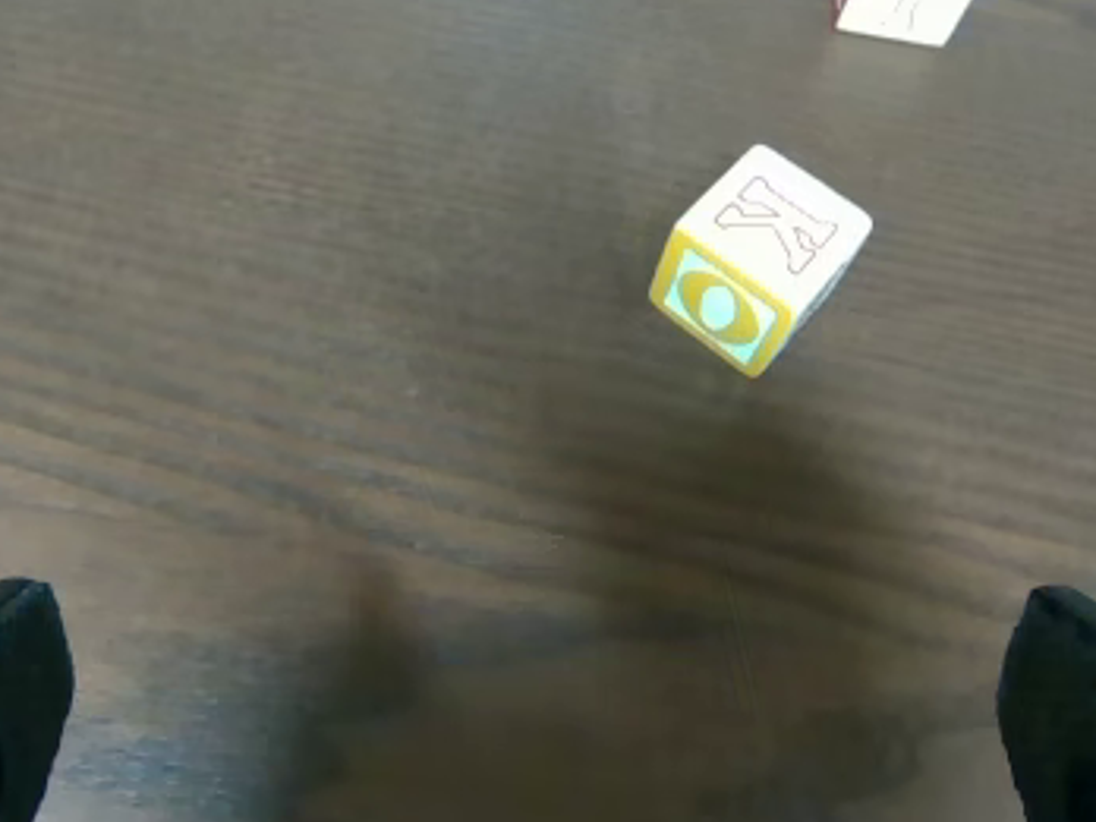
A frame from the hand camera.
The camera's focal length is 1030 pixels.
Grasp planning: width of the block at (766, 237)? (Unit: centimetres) 3.1
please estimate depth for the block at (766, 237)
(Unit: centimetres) 20.2
